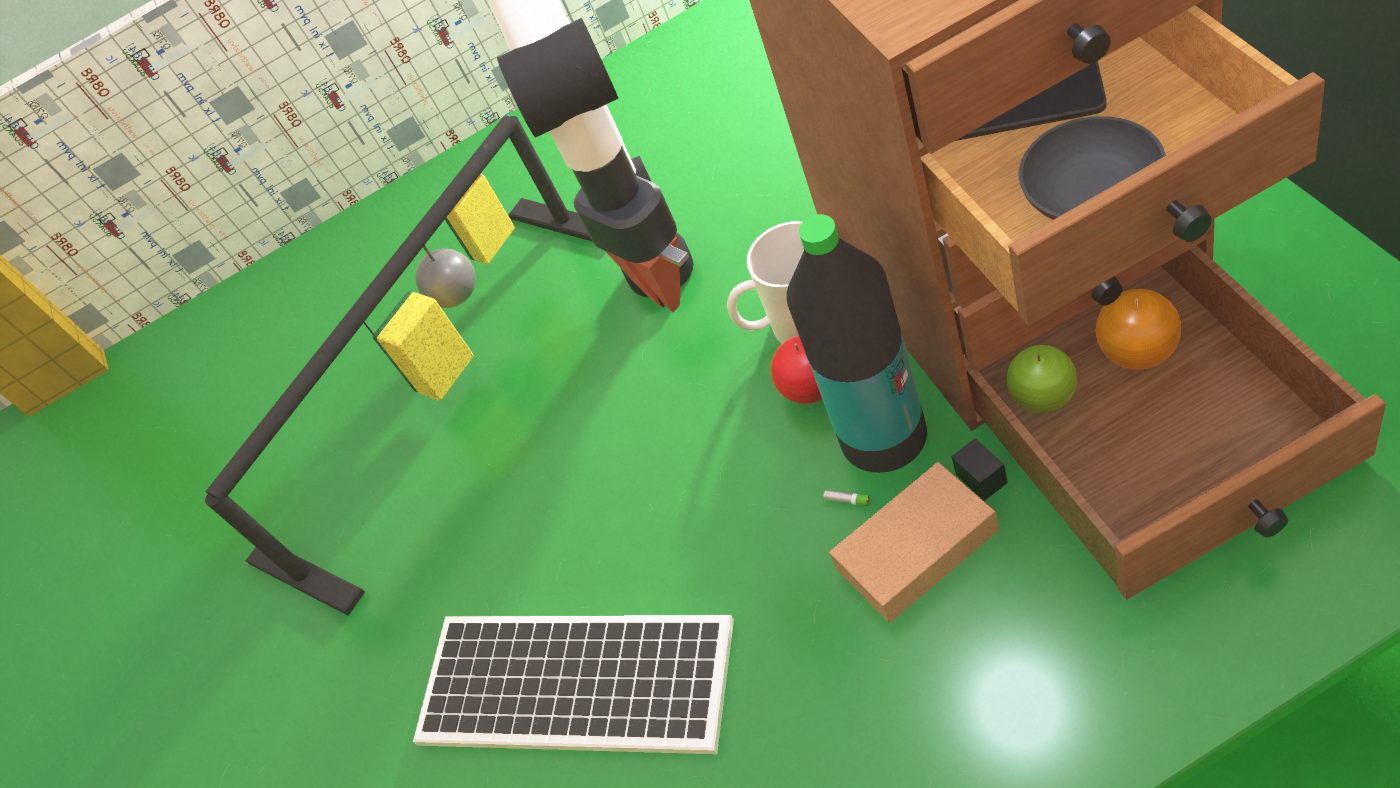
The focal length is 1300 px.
Query: Give the depth of the keyboard at pixel column 579, row 683 relative to the camera.
[a] 1.21 m
[b] 0.71 m
Result: a
Query: How far does the camera sit from the battery at pixel column 846, row 497?
[a] 3.34 m
[b] 1.25 m
[c] 0.77 m
[d] 2.05 m
Result: b
Query: Estimate depth: the spot at column 925, row 646.
[a] 3.60 m
[b] 2.04 m
[c] 0.65 m
[d] 1.15 m
Result: d
Query: Quick check: how far is the battery at pixel column 846, row 497 from the keyboard at pixel column 579, row 683?
[a] 0.19 m
[b] 0.31 m
Result: b
Query: Estimate the distance from the camera to the spot at column 717, row 732.
[a] 1.15 m
[b] 1.69 m
Result: a
Query: How far back from the lens is the sponge at pixel column 423, row 345?
[a] 0.65 m
[b] 1.40 m
[c] 0.95 m
Result: b
